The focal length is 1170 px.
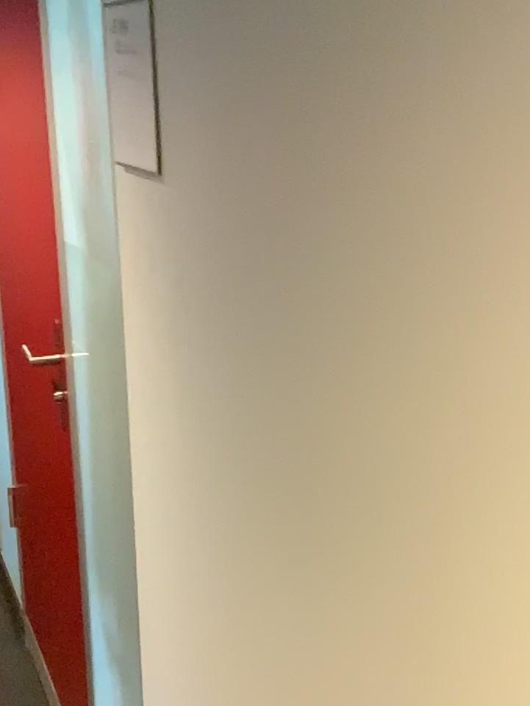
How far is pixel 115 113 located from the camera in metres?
1.72

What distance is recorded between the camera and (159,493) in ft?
5.49

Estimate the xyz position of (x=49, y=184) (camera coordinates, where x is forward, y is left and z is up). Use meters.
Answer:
(2.43, 0.44, 0.34)

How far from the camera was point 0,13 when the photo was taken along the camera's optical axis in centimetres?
258

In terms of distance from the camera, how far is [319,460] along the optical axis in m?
1.06

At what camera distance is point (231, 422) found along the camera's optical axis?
133 cm

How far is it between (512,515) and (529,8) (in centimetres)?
31

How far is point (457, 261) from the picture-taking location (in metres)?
0.78

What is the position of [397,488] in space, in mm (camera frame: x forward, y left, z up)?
(907, -103, -106)

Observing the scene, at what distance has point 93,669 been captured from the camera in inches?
92.5

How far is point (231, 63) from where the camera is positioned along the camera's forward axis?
47.0 inches

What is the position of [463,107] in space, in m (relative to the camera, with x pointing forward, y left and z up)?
(0.75, -0.13, 0.16)

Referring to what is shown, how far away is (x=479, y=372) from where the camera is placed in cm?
77
